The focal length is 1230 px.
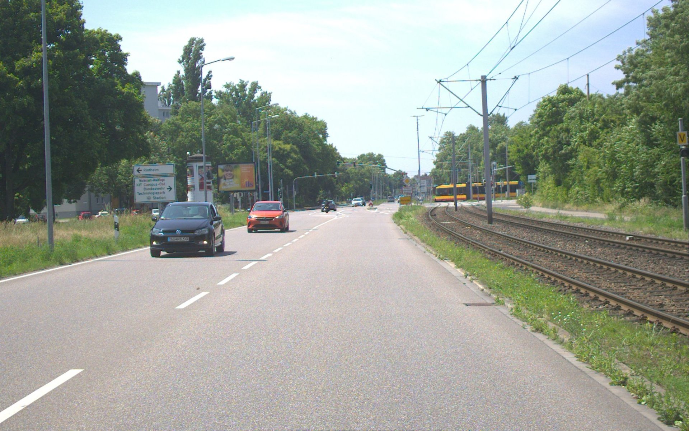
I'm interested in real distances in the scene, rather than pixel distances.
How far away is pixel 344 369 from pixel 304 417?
7.67ft

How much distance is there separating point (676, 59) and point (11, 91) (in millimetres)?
36530

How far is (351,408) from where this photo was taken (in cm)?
902

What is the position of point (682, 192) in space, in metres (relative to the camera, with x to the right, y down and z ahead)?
(18.52, -1.02, 66.90)

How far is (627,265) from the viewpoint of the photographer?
25836 millimetres

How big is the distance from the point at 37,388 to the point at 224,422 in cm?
225

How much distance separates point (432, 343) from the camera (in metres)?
12.9

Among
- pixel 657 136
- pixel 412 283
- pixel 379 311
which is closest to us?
pixel 379 311

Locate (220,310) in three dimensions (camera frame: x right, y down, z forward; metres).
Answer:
(-1.67, 1.36, 16.89)

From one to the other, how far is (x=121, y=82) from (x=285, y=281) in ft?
176

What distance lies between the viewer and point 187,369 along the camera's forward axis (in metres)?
11.0

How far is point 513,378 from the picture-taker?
1047cm

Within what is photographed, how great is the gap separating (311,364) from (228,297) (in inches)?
307

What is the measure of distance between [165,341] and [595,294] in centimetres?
774

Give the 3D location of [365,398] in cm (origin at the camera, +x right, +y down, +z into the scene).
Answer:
(18, 143, 948)

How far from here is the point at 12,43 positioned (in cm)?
6972

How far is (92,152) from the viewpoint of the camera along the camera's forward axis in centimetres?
7137

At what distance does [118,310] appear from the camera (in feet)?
55.2

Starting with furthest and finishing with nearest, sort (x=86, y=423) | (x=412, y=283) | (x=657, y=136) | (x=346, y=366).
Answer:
(x=657, y=136) → (x=412, y=283) → (x=346, y=366) → (x=86, y=423)

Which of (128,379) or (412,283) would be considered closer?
(128,379)

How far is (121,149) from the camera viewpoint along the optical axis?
74.7 metres

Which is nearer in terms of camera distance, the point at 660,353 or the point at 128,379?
the point at 128,379

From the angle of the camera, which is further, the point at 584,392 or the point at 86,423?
the point at 584,392
